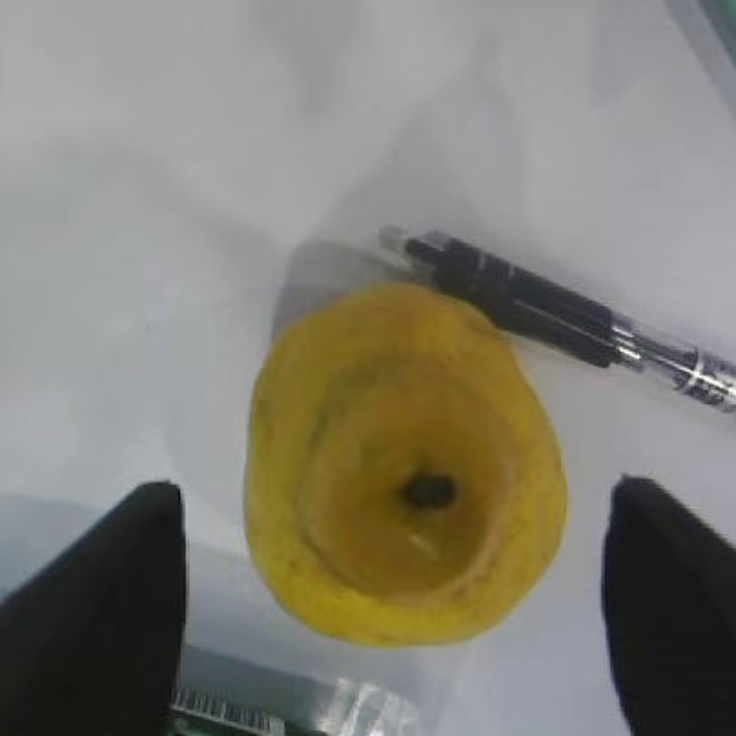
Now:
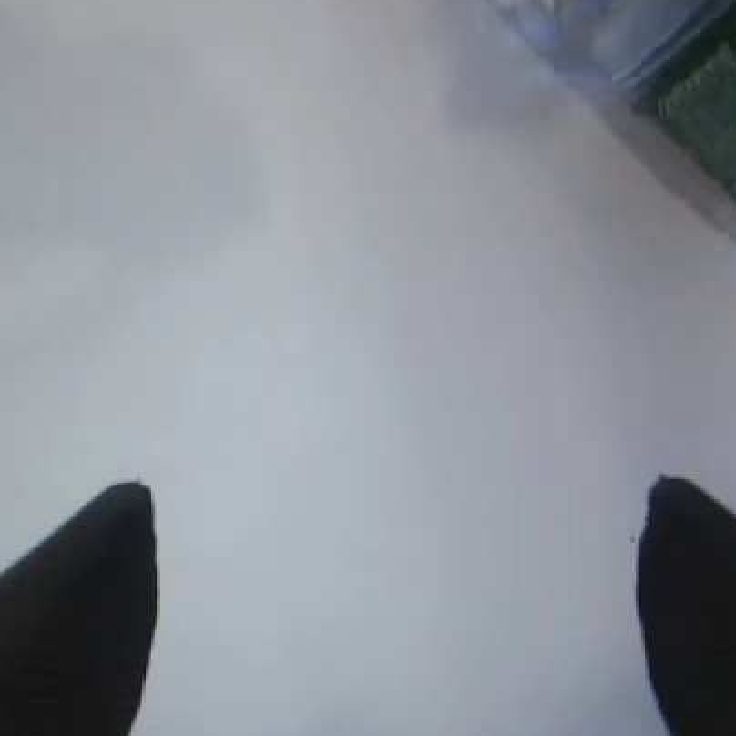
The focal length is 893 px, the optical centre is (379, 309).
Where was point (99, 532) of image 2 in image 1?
on the gripper
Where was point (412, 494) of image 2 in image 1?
out of view
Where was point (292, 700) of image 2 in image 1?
out of view
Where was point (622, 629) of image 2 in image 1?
out of view
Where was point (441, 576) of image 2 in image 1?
out of view
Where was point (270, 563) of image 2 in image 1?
out of view
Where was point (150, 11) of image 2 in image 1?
out of view
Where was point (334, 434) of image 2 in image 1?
out of view
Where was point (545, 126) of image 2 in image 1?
out of view
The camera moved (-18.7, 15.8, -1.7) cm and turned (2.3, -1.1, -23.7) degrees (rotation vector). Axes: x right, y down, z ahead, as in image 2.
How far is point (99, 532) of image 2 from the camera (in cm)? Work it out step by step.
Match in image 1: it moves with the camera, so can't triangulate
Depth ≈ 10.2 cm
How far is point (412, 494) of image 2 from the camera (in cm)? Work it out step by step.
Match in image 1: out of view, so can't triangulate
Depth ≈ 26.8 cm
